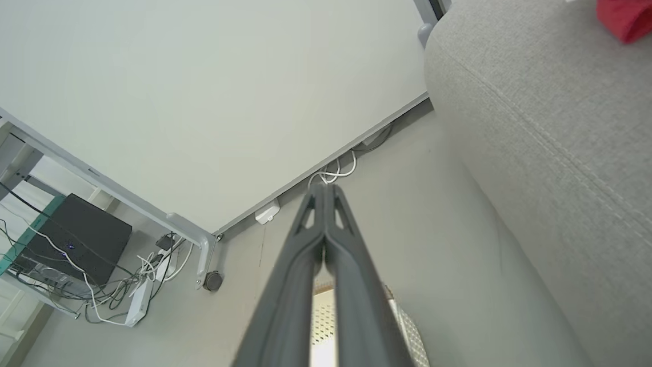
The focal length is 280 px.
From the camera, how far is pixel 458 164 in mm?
659

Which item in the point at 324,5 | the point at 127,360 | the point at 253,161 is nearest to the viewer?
the point at 324,5

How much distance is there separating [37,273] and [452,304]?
2.08 metres

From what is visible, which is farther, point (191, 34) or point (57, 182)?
point (57, 182)

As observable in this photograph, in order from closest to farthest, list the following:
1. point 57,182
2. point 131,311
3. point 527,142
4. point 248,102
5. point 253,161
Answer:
point 527,142
point 248,102
point 253,161
point 131,311
point 57,182

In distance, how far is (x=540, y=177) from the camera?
0.21 m

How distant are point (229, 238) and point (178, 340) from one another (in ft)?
1.23

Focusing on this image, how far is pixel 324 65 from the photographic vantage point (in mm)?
692

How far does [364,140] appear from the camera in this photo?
2.885 feet

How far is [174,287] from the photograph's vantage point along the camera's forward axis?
3.748ft

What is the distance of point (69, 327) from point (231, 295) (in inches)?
61.54

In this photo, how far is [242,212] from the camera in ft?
3.24

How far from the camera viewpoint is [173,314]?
40.16 inches

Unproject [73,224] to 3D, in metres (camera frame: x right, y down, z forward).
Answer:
(-1.599, 0.263, 1.709)

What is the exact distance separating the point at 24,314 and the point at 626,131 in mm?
3229

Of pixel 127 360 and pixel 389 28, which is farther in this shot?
pixel 127 360

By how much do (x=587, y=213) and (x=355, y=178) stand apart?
2.252ft

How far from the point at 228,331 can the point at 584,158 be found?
873 mm

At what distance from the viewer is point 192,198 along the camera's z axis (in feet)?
3.02

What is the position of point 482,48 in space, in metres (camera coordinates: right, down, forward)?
(0.171, -0.148, 0.298)

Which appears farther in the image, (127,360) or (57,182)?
(57,182)

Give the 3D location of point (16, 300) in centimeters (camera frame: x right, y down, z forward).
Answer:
(-234.4, 88.7, 197.3)

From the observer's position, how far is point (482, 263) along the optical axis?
1.641 ft
